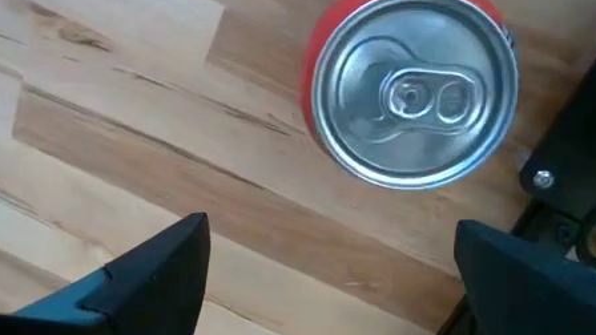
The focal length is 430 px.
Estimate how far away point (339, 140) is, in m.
0.123
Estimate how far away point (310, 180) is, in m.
0.263
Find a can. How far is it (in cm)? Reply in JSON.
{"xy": [410, 76], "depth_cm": 11.7}
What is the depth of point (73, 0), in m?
0.244
